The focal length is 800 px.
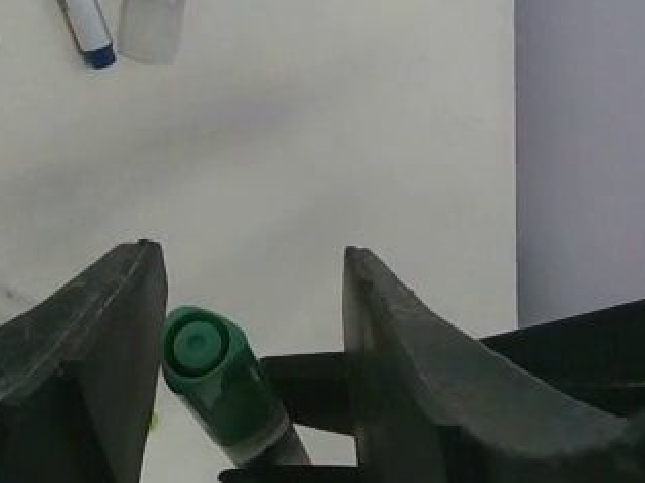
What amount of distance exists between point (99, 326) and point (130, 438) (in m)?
0.025

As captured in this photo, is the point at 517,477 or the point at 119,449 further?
the point at 119,449

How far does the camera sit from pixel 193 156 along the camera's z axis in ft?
1.045

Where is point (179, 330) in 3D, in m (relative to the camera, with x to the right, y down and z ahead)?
(-0.020, 0.012, 0.111)

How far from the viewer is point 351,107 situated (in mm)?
428

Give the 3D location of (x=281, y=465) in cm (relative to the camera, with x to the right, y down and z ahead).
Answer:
(-0.7, 3.9, 14.4)

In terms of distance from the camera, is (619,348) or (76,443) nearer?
(76,443)

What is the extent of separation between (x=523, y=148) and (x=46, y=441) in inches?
27.93

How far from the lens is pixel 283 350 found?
39.9cm

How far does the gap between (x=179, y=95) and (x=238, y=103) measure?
39mm

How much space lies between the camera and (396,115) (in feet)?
1.575

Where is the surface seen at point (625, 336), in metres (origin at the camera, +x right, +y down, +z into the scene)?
(0.053, 0.016, 0.145)

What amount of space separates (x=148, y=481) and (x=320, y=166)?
0.566 ft

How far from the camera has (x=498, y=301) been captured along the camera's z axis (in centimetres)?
70.8

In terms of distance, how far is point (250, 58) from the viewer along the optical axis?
34.2 centimetres

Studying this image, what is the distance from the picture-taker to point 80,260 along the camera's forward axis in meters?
0.273

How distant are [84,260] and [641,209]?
56.6 centimetres

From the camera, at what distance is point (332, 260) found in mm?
431

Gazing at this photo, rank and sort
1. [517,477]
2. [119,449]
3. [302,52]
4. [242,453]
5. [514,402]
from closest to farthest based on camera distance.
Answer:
1. [517,477]
2. [514,402]
3. [119,449]
4. [242,453]
5. [302,52]

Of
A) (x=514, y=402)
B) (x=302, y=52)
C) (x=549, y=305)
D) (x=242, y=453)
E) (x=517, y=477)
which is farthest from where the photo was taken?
(x=549, y=305)

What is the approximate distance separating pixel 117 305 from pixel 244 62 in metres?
0.248

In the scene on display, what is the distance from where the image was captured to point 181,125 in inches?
12.13

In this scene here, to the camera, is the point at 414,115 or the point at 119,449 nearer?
the point at 119,449
